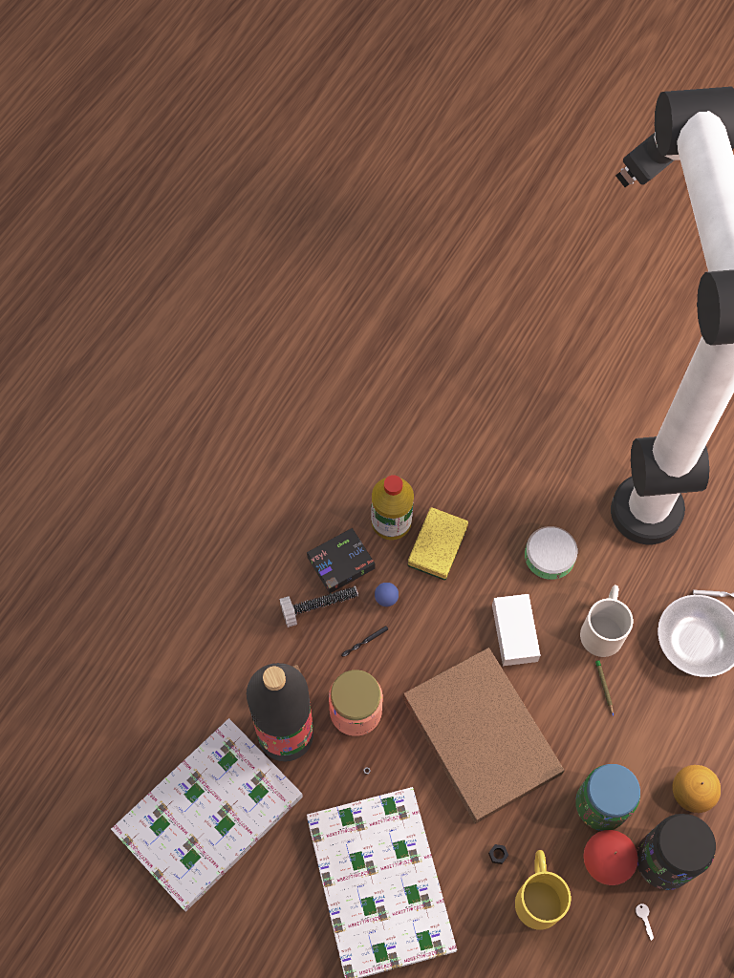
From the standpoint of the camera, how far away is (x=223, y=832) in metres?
1.970

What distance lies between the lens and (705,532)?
2.210m

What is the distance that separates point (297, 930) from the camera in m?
1.937

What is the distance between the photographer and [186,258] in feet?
8.004

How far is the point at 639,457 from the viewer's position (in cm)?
203.5

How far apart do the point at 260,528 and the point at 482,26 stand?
1.199 metres

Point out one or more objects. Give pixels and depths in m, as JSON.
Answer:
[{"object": "jar", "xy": [356, 703], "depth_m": 1.980}, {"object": "sponge", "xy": [438, 543], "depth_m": 2.171}]

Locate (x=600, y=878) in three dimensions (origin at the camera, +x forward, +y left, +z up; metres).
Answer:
(1.922, -0.344, -0.573)

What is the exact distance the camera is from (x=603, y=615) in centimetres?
213.5

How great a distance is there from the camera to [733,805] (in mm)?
2017

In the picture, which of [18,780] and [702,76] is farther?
[702,76]

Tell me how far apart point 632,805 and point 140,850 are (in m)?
0.733

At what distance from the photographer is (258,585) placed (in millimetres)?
2166

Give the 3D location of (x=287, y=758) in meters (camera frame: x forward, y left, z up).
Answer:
(2.027, 0.124, -0.419)

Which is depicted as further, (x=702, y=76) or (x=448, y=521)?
(x=702, y=76)

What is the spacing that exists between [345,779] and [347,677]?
0.168 m

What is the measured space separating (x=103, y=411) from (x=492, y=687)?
837 millimetres
